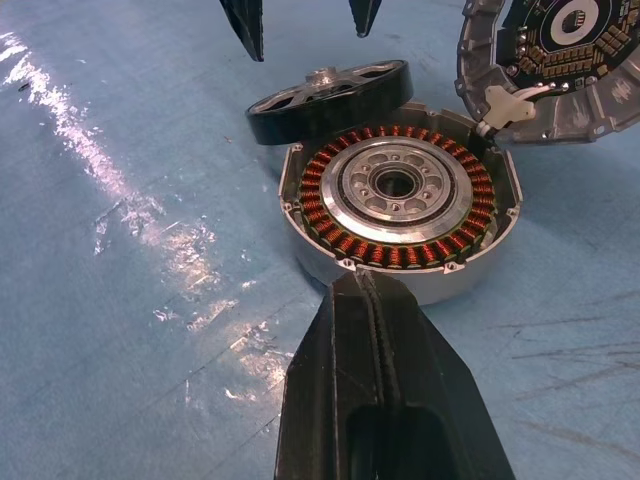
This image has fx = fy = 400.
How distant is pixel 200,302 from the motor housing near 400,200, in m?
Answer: 0.092m
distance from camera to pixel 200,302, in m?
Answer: 0.166m
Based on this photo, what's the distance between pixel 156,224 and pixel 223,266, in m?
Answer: 0.046m
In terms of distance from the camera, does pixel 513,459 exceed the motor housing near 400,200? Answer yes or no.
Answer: No
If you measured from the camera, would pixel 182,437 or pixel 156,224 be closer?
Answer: Pixel 182,437
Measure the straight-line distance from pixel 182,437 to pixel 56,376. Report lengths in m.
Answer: 0.060m
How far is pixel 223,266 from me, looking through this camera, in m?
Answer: 0.176m
